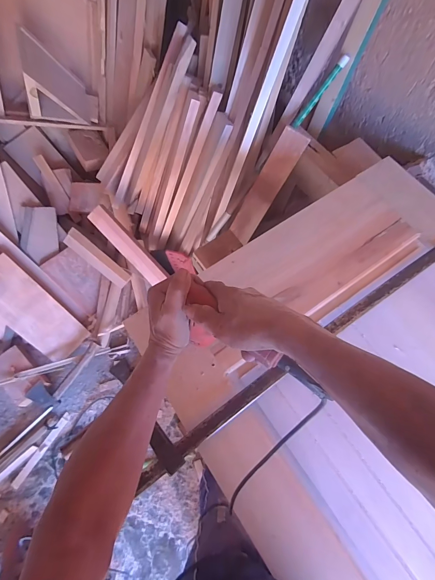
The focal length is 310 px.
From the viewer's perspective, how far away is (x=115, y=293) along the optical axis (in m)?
1.30

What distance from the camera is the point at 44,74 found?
3.588ft

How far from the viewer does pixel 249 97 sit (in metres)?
0.87

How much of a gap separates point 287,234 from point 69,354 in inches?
42.70

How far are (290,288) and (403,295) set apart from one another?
233 mm

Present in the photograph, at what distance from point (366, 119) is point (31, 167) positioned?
1297 millimetres

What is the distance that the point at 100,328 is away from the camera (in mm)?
1294

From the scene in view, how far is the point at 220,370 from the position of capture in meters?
0.59

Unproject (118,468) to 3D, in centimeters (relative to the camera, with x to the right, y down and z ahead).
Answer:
(-11.4, 20.5, 35.2)

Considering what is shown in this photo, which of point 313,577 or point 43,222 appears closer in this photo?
point 313,577

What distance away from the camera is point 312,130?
0.93m

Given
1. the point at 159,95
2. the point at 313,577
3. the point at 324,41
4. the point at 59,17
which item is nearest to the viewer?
the point at 313,577

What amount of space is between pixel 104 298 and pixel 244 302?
1104 millimetres

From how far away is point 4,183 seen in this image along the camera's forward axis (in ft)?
3.93

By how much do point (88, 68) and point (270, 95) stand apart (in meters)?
0.94

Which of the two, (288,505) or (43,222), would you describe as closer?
(288,505)

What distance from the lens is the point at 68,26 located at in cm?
119.8

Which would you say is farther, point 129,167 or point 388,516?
point 129,167

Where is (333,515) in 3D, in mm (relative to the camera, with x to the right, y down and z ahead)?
(194, 378, 515)

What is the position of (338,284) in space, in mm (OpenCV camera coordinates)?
(261, -13, 659)

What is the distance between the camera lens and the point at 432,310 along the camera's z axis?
25.36 inches

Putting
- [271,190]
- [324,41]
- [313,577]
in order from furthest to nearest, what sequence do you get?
[271,190]
[324,41]
[313,577]

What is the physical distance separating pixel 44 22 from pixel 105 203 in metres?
0.67
